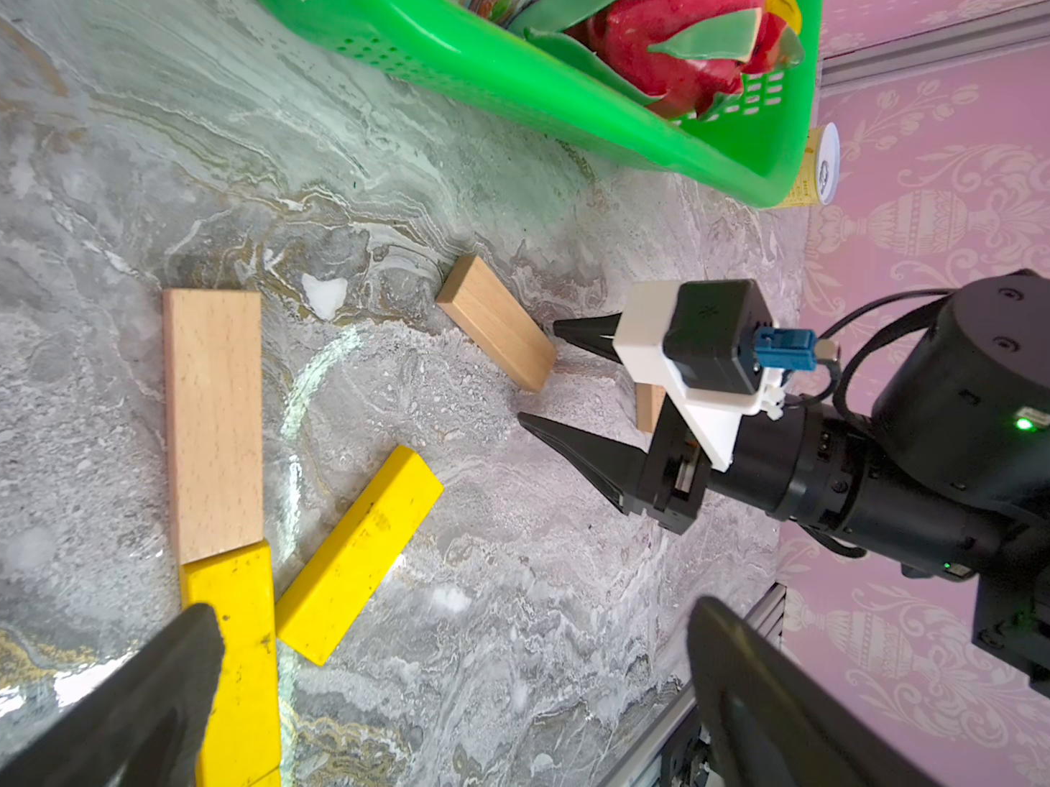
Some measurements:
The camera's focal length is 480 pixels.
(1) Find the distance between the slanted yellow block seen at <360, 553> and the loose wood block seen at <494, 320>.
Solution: Approximately 12.7 centimeters
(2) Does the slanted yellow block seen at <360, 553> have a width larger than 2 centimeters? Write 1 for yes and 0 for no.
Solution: 1
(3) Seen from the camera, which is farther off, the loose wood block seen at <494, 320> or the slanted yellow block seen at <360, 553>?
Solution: The loose wood block
